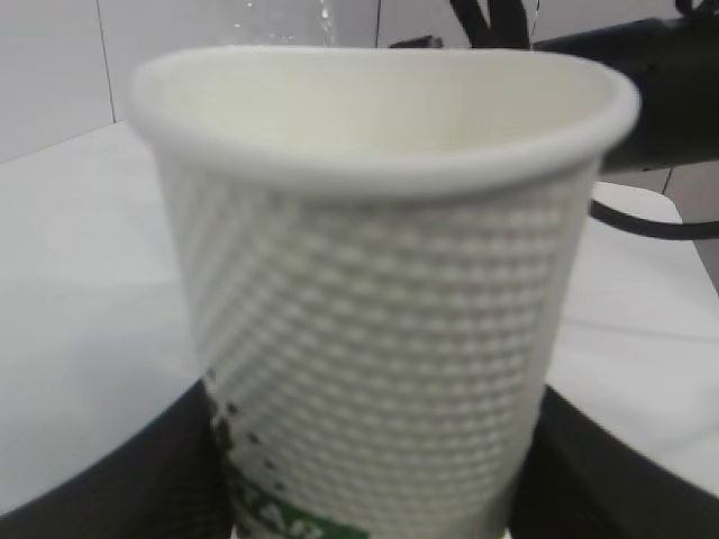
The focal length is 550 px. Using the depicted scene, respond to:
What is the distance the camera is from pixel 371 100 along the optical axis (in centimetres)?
11.9

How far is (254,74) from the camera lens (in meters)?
0.103

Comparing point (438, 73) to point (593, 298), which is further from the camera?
point (593, 298)

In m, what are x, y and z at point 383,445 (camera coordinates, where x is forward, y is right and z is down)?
(0.071, 0.003, 0.025)

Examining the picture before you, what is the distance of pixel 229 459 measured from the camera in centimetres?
8.6

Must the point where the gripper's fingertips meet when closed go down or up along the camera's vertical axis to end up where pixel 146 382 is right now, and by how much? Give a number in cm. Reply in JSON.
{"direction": "down", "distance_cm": 3.2}

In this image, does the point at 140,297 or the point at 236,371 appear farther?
the point at 140,297

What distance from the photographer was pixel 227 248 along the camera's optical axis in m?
0.063

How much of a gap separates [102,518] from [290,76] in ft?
0.266

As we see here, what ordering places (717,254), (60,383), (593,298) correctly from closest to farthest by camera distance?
(60,383) → (593,298) → (717,254)

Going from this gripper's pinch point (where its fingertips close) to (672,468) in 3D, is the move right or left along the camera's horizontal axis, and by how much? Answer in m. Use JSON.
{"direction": "right", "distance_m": 0.137}

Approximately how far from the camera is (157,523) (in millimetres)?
68

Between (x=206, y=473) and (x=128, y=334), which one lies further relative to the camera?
(x=128, y=334)

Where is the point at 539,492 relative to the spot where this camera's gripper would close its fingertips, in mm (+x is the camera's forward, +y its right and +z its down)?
(-32, 26, 6)

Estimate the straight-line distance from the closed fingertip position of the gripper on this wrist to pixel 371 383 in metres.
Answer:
0.058

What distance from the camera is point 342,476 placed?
0.074 m

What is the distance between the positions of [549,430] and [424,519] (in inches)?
0.94

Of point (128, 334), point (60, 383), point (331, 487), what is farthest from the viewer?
point (128, 334)

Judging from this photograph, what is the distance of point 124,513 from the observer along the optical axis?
6.6 centimetres

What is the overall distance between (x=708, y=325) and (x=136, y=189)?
17.36 inches

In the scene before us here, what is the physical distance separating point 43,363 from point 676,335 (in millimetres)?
357

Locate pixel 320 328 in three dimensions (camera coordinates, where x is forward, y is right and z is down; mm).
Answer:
(62, -4, 9)

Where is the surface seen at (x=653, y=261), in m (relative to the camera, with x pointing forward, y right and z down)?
(0.427, 0.225, 0.008)

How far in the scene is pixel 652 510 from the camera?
0.066 metres

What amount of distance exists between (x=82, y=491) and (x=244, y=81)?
0.070 m

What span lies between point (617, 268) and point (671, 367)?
0.374ft

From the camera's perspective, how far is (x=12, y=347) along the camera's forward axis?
286mm
